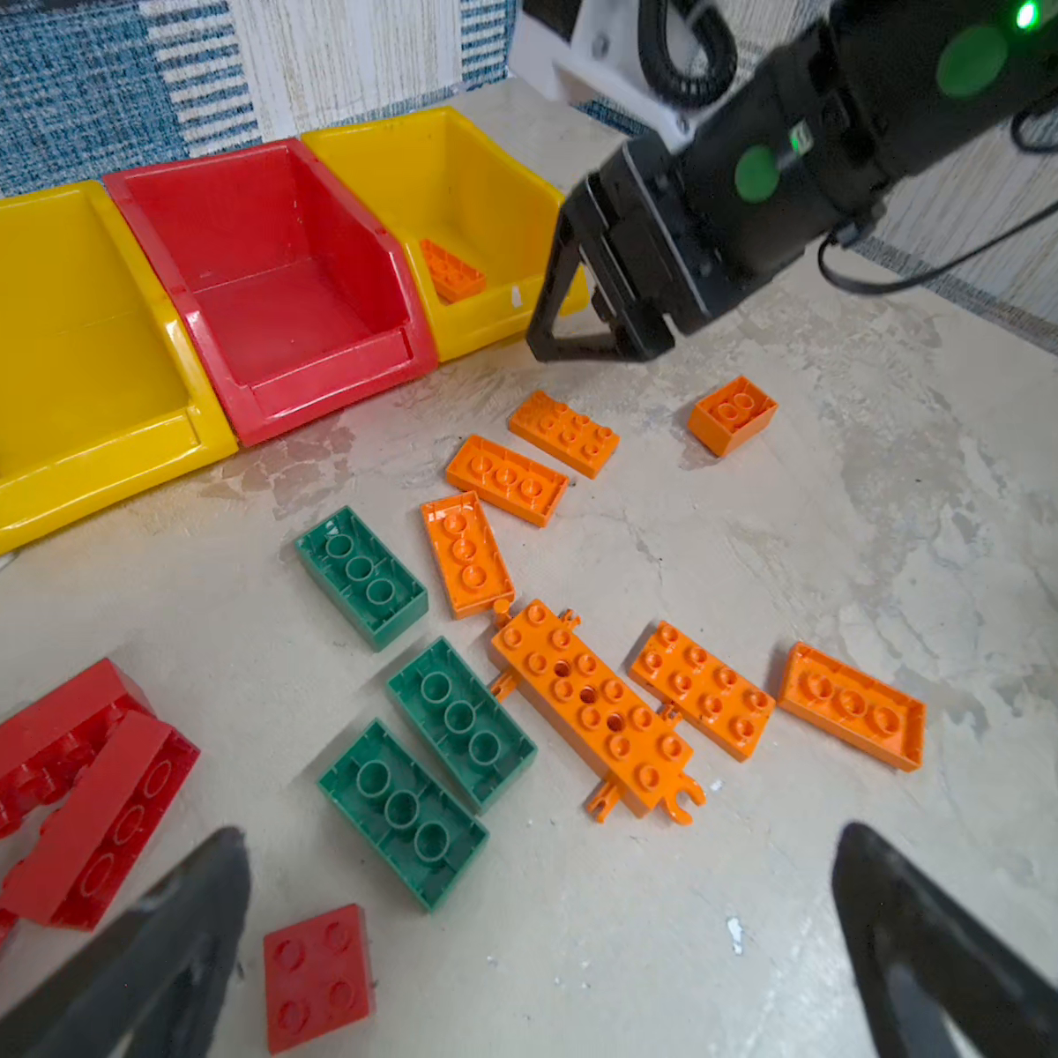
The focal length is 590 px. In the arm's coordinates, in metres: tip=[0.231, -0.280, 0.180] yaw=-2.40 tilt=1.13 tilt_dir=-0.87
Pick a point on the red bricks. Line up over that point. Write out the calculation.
Red bricks: at (311, 974)
Spot straight below the gripper: (495, 942)
Offset right in the picture ~ -0.062 m
Offset up in the picture ~ -0.010 m
Picture right, in the arm's axes = (cos(yaw), sin(yaw)) = (cos(-2.40), sin(-2.40)) = (-0.737, -0.675)
Picture up, in the arm's axes = (-sin(yaw), cos(yaw)) = (0.675, -0.737)
Move = offset right * picture right + offset up * picture up = -0.062 * (-0.737, -0.675) + (-0.010) * (0.675, -0.737) = (0.039, 0.049) m
New position = tip + move = (0.231, -0.280) + (0.039, 0.049) = (0.270, -0.231) m
Length of the move = sqrt(0.039**2 + 0.049**2) = 0.063 m
Already lined up (within 0.02 m)? 0.063 >= 0.02, so no
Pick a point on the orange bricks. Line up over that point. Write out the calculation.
Orange bricks: at (506, 477)
Spot straight below the gripper: (495, 942)
Offset right in the picture ~ -0.003 m
Offset up in the picture ~ 0.209 m
Picture right, in the arm's axes = (cos(yaw), sin(yaw)) = (cos(-2.40), sin(-2.40)) = (-0.737, -0.675)
Picture up, in the arm's axes = (-sin(yaw), cos(yaw)) = (0.675, -0.737)
Move = offset right * picture right + offset up * picture up = -0.003 * (-0.737, -0.675) + 0.209 * (0.675, -0.737) = (0.143, -0.152) m
New position = tip + move = (0.231, -0.280) + (0.143, -0.152) = (0.374, -0.432) m
Length of the move = sqrt(0.143**2 + (-0.152)**2) = 0.209 m
Already lined up (within 0.02 m)? 0.209 >= 0.02, so no
